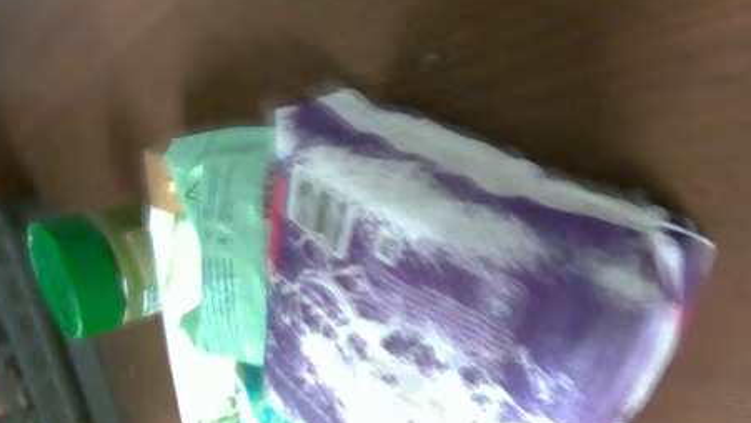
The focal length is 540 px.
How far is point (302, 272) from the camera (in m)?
0.181
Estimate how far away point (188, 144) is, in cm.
22.7
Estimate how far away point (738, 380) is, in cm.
14.8
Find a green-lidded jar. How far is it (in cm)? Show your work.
Pixel: (90, 248)
Endpoints: (82, 214), (108, 329)
Apparent span = √((108 − 82)² + (329 − 214)²) = 118 px
Physical span ≈ 6.3 cm
Distance from the camera = focal length × physical span ÷ apparent span = 540 × 6.3 ÷ 118 = 28.8 cm
